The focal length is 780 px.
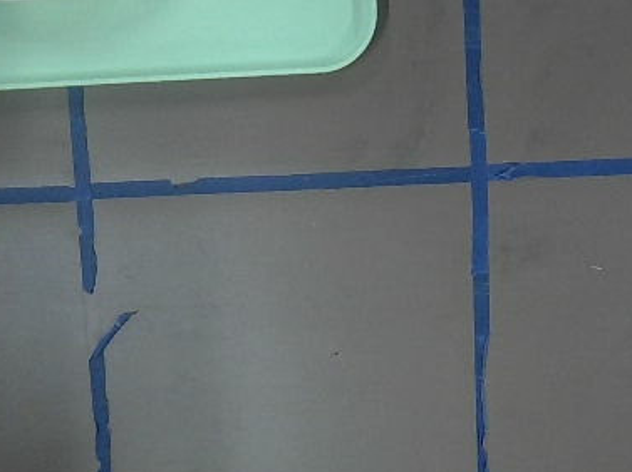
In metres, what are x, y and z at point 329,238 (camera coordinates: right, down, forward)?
(0.009, 0.002, 0.491)

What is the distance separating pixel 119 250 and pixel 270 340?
0.111 meters

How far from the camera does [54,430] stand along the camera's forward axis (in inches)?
20.51

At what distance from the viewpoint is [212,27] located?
48.3 centimetres

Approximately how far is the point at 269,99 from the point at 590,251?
22.2cm

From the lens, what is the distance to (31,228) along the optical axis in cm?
50.9

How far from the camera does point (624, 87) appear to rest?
46.5 cm

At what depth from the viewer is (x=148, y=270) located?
0.504 meters

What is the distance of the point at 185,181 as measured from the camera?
49.6cm

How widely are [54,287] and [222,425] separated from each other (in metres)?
0.139

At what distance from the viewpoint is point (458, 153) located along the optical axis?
47.8 cm

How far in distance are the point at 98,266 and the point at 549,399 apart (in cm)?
30.0

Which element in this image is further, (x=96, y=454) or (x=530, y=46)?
(x=96, y=454)

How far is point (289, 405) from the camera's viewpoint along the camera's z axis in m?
0.505

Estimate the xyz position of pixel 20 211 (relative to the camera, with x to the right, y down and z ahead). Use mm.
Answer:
(-185, -15, 508)

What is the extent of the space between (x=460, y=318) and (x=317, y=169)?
5.13 inches

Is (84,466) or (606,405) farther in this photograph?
(84,466)

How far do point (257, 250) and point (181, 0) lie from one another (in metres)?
0.158

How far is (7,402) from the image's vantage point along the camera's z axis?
522mm

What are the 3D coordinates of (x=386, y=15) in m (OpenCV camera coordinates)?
(0.043, -0.134, 0.474)
